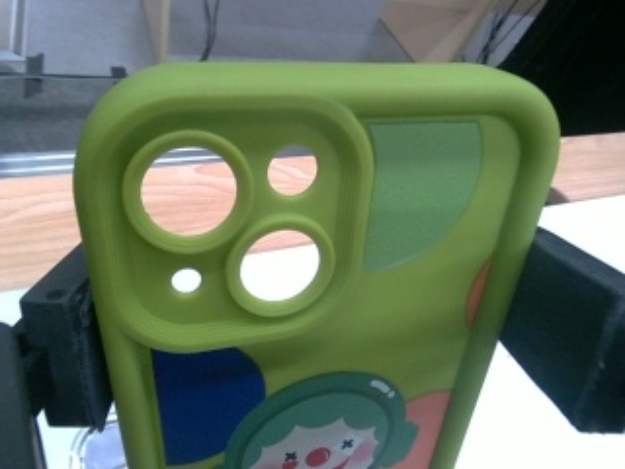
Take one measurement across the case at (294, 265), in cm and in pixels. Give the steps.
Real size ≈ 7.2 cm
Edge pixels: (88, 265), (522, 265)
Apparent size = 522 - 88 = 434 px
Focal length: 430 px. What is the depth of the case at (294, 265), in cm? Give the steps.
Distance from the camera = focal length * real size / apparent size = 430 * 7.2 / 434 = 7.1 cm
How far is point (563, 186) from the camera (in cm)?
43.9
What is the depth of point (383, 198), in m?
0.06
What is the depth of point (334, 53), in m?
1.73
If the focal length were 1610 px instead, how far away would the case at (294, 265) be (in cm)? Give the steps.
Distance from the camera = focal length * real size / apparent size = 1610 * 7.2 / 434 = 26.7 cm
